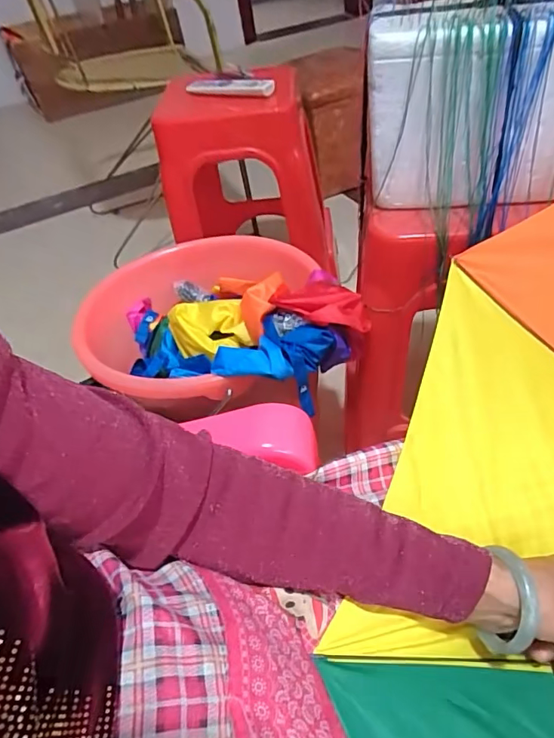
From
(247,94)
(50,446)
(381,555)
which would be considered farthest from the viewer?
(247,94)

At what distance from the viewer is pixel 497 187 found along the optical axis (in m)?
0.549

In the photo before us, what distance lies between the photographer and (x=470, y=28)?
50.5cm

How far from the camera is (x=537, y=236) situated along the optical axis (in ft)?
1.470

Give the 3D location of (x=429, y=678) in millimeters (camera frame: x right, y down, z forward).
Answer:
(106, 213, 299)

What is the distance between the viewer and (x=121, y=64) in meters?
1.328

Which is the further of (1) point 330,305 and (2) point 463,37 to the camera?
(1) point 330,305

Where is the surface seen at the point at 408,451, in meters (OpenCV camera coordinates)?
(0.112, 0.070, 0.386)

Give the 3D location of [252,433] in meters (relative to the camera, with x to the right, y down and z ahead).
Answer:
(-0.016, 0.057, 0.405)

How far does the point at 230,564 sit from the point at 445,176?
499 millimetres

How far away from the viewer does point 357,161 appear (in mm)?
1579

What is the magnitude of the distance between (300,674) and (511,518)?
20.7cm

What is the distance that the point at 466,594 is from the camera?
28.4cm

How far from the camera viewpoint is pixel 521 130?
538 millimetres

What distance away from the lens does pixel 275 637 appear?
279 millimetres

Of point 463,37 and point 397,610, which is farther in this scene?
point 463,37

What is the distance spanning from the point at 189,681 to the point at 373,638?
14.5 centimetres

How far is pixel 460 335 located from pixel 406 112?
0.941 ft

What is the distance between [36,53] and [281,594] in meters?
2.435

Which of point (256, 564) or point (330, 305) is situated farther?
point (330, 305)

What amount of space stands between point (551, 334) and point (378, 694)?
1.164 feet

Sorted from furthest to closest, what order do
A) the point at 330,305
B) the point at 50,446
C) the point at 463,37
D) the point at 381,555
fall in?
the point at 330,305, the point at 463,37, the point at 381,555, the point at 50,446

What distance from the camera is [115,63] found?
52.97 inches
